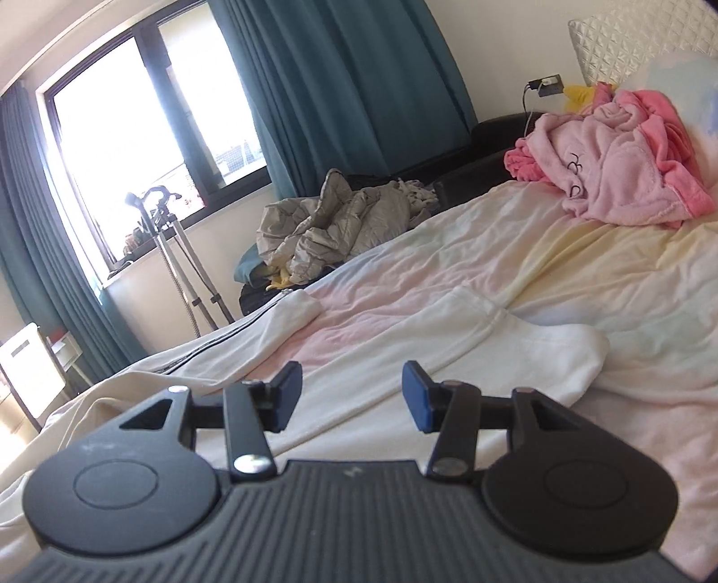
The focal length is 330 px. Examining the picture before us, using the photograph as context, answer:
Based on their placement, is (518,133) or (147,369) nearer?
(147,369)

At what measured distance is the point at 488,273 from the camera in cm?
47.0

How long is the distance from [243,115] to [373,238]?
3.684 ft

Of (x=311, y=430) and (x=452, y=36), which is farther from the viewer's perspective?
(x=452, y=36)

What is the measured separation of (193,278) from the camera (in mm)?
1583

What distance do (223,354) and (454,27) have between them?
6.378 ft

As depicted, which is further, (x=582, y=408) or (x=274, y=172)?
(x=274, y=172)

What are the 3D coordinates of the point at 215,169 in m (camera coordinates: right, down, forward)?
(-0.764, -0.670, 1.684)

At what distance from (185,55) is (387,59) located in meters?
1.173

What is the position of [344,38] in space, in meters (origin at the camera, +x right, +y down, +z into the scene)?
(-0.038, -1.339, 1.429)

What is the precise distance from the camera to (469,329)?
0.360 m

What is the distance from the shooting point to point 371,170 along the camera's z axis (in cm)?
167.5

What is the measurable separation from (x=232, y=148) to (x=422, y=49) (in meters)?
1.238

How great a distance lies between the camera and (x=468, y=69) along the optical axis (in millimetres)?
1524

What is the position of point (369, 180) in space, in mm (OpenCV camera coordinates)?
(84, -531, 1582)

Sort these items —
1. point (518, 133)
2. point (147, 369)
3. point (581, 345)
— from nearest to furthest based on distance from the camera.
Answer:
point (581, 345), point (147, 369), point (518, 133)

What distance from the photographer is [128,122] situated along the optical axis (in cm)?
148.3

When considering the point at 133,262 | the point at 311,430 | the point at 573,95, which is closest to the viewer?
the point at 311,430

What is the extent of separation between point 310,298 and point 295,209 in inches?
37.80

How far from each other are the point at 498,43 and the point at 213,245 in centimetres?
181.3

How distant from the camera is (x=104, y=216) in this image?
1633 millimetres

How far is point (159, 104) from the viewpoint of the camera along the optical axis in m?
1.452

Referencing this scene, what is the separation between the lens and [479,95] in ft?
5.220
